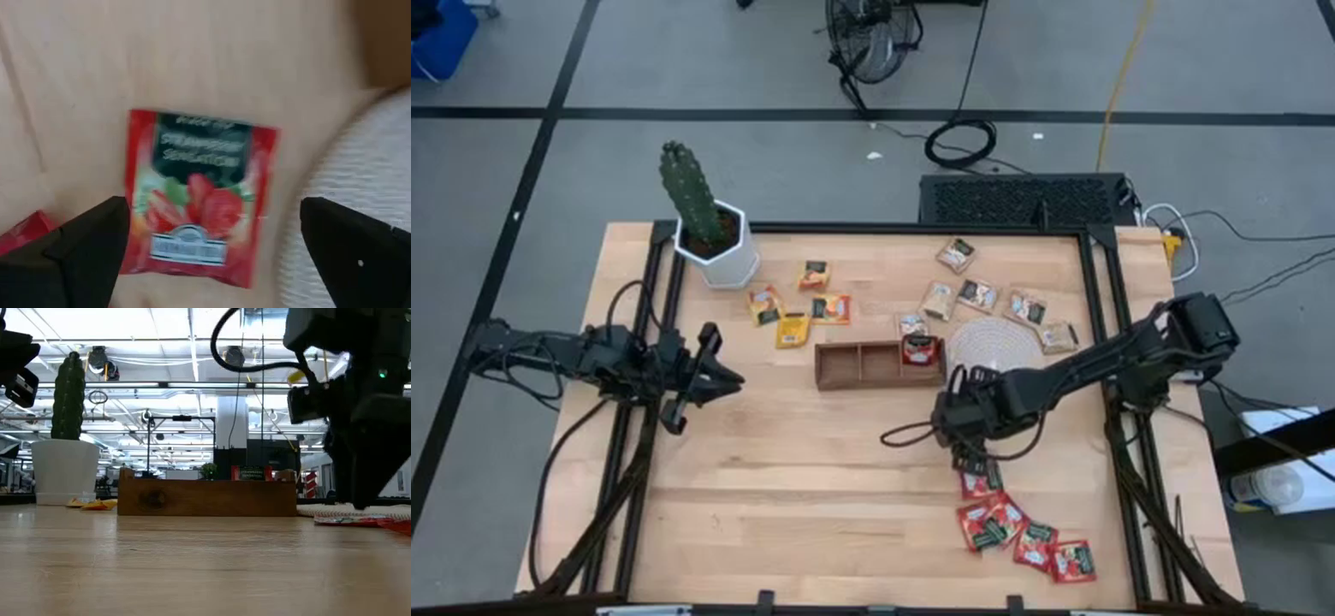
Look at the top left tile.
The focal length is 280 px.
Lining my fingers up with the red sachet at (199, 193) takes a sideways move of 0.5 centimeters left.
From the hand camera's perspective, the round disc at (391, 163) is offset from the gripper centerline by 0.8 centimeters up.
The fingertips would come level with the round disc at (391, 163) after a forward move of 2.2 centimeters.
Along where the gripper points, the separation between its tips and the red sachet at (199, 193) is 1.4 centimeters.
